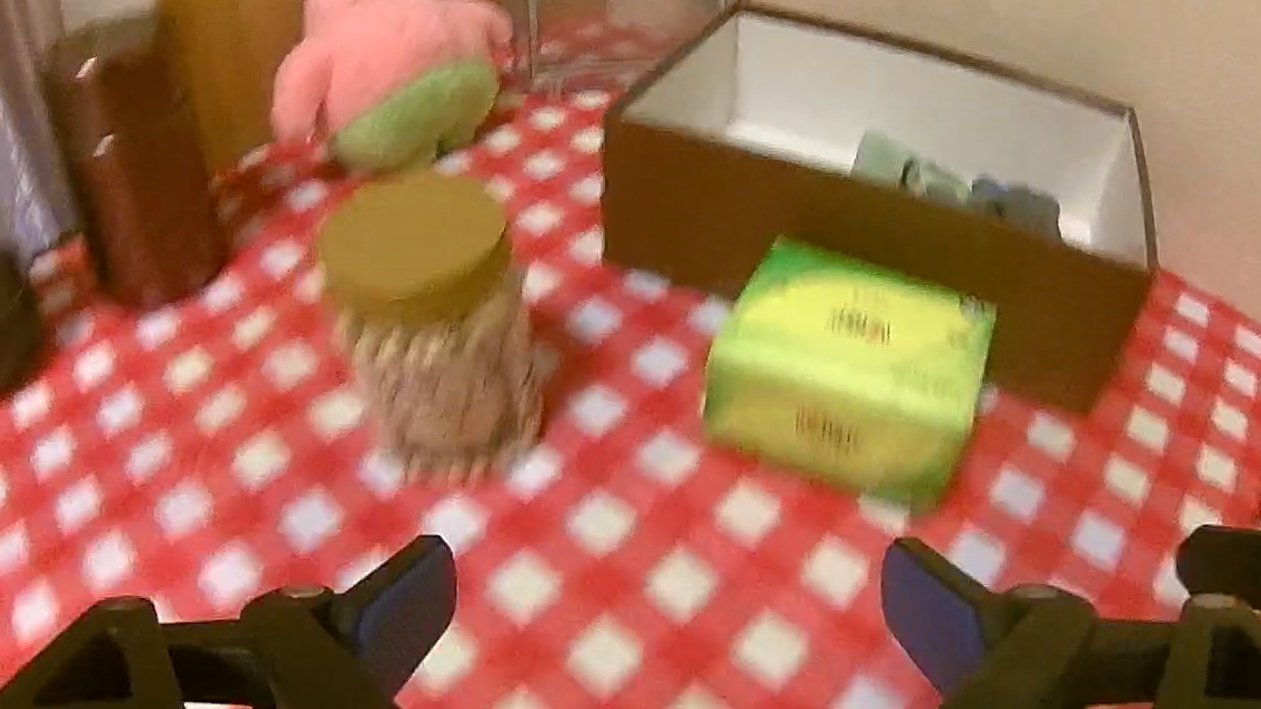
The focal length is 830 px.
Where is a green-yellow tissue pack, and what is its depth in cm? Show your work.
Location: (847, 370)
Opposite edges: (721, 333), (974, 414)
Apparent size = √((974 − 721)² + (414 − 333)²) = 266 px
True size ≈ 12.7 cm
Depth = focal length × true size ÷ apparent size = 830 × 12.7 ÷ 266 = 39.6 cm
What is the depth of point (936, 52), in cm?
60.3
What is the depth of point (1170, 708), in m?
0.06
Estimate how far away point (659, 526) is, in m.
0.41
